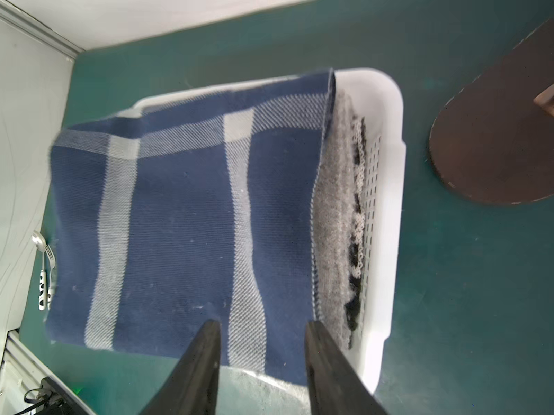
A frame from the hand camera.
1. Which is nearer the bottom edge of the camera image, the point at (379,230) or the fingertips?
the fingertips
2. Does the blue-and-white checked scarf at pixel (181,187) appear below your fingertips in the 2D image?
no
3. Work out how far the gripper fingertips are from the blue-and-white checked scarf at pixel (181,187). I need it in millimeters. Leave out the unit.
160
